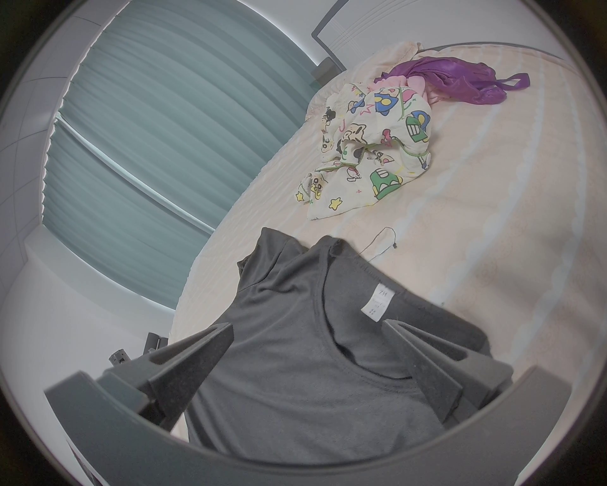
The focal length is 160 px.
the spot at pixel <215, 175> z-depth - 1.290 m
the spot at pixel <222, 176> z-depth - 1.314 m
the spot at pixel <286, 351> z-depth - 0.180 m
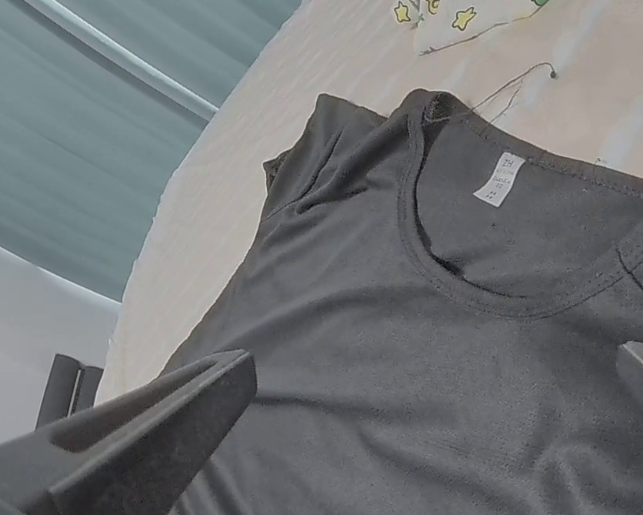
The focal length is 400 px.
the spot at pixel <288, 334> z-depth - 0.322 m
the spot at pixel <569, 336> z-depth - 0.140 m
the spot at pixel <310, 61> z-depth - 0.632 m
